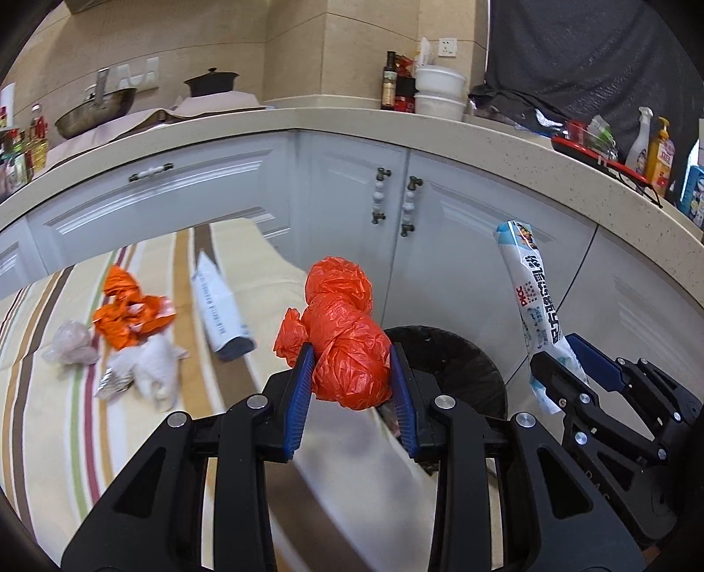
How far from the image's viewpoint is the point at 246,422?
0.07 meters

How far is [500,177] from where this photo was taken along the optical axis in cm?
32.3

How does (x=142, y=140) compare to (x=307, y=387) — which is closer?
(x=307, y=387)

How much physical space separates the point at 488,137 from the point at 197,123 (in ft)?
1.94

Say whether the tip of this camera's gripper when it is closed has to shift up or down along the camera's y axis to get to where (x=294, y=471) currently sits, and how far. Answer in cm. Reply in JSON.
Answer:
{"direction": "down", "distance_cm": 7.6}

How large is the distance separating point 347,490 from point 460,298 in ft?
1.33

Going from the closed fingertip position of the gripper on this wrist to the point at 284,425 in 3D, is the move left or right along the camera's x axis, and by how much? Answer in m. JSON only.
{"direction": "left", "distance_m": 0.020}

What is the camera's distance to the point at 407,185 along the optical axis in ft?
1.53

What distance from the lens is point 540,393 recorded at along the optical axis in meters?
0.12

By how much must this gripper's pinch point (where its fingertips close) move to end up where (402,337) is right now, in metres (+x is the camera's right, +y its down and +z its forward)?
(0.088, 0.060, 0.344)

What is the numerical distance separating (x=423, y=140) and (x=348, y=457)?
0.42 meters

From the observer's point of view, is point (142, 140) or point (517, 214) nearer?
point (517, 214)

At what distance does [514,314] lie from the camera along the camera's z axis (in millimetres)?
383

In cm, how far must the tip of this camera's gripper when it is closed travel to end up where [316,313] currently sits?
2.9

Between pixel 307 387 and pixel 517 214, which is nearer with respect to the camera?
pixel 307 387

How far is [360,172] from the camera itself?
0.55 metres

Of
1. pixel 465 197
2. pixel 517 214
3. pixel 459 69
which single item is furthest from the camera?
pixel 459 69

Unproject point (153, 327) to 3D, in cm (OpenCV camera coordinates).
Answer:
(-17.4, 3.7, 18.9)

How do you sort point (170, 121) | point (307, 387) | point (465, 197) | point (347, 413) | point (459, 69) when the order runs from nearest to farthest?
point (307, 387) < point (347, 413) < point (465, 197) < point (170, 121) < point (459, 69)

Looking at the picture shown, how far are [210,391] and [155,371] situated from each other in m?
0.04

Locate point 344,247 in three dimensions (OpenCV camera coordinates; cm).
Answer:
(-2.2, -9.6, 69.2)

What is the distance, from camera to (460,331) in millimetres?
486

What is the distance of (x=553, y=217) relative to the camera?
0.28 m

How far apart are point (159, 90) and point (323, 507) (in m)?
1.28

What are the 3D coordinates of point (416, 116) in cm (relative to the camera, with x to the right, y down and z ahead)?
(9.9, -26.3, 36.1)

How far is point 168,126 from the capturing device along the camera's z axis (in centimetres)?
42.3

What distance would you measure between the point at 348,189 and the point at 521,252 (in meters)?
0.51
